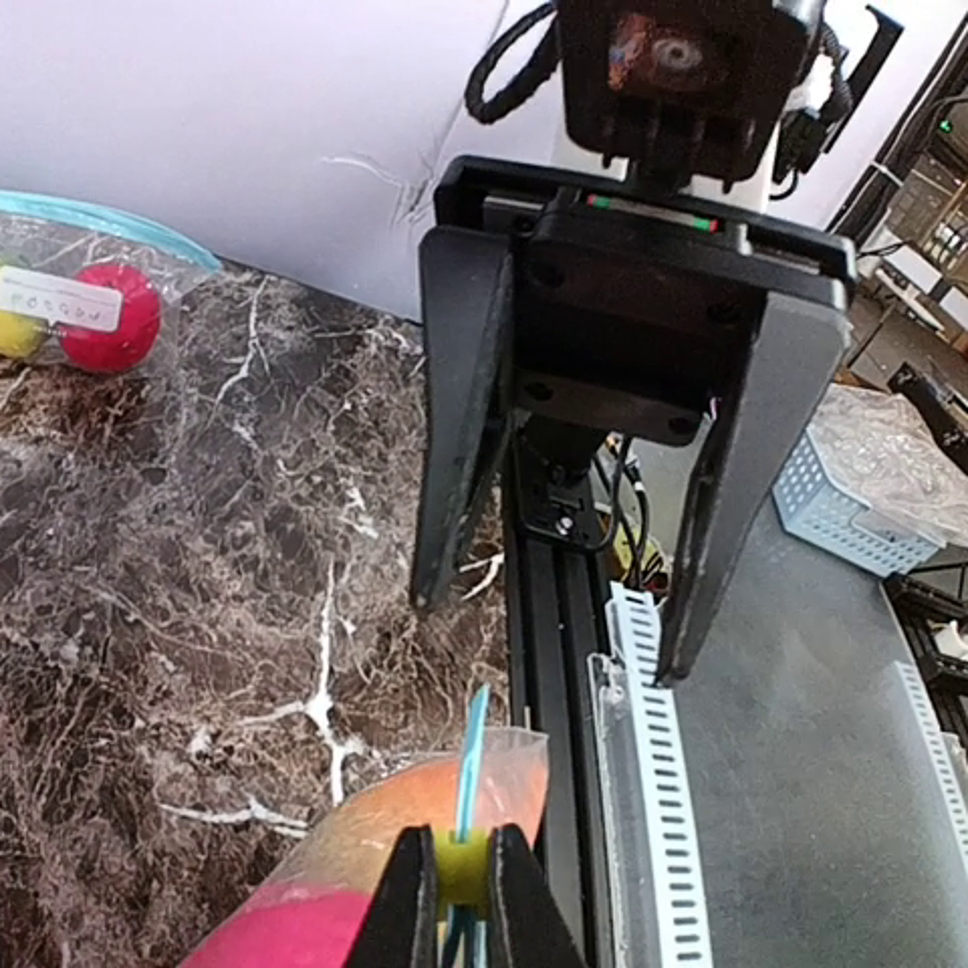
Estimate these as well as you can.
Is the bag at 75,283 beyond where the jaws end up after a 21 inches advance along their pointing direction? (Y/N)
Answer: N.
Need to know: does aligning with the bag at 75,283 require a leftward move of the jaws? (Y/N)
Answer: Y.
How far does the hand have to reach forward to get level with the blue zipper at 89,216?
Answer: 34.0 centimeters.
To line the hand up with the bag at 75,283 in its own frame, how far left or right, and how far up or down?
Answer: 23.8 centimeters to the left and 5.0 centimeters up.
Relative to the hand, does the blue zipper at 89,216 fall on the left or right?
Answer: Left.
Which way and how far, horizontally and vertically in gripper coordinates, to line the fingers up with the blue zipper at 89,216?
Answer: 22.6 centimeters to the left and 9.1 centimeters up.
